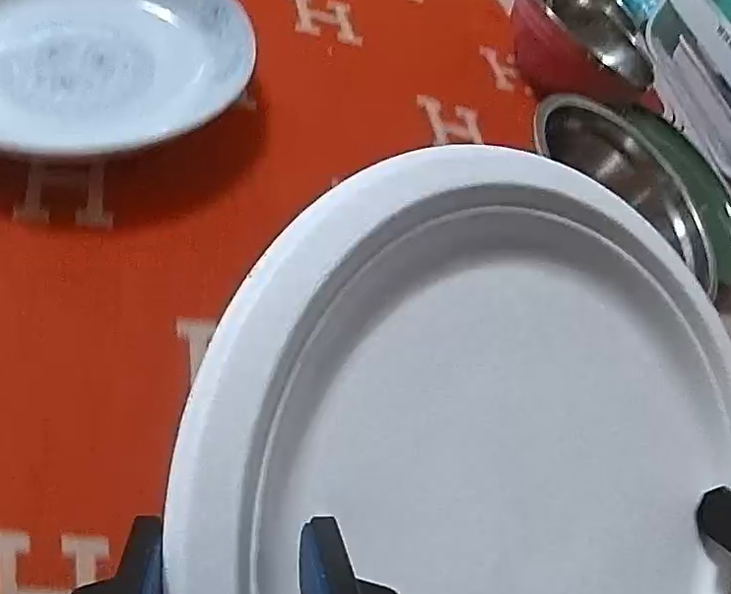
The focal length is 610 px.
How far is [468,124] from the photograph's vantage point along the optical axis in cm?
37.9

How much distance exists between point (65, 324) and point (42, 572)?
9.5cm

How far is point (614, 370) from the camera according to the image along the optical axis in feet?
0.615

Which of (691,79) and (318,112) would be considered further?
(691,79)

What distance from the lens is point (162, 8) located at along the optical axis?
1.018 feet

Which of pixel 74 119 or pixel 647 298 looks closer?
pixel 647 298

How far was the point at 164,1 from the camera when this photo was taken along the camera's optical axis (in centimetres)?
31.1

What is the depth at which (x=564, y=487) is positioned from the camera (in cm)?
16.5

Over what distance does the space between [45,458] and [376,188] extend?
14.4 centimetres

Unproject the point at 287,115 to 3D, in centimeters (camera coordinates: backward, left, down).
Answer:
(-31.4, 3.8, -9.8)

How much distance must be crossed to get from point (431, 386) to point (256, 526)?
6.0cm

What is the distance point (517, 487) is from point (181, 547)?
95 mm

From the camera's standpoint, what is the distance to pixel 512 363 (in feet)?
0.556

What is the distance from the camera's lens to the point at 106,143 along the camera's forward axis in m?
0.226

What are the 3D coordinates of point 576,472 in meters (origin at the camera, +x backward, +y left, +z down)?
(-0.169, -0.065, 0.049)

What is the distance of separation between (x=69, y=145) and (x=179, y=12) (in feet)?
0.450

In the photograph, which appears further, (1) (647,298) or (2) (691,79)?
(2) (691,79)

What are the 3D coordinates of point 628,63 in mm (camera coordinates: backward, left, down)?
(-440, -222, -193)

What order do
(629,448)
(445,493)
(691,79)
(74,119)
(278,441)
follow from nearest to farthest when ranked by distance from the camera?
(278,441)
(445,493)
(629,448)
(74,119)
(691,79)

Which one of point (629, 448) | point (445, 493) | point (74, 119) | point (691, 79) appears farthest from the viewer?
point (691, 79)

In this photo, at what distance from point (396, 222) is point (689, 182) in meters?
0.451

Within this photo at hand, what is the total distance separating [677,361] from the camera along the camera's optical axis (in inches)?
7.93

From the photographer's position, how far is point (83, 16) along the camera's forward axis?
0.291 meters
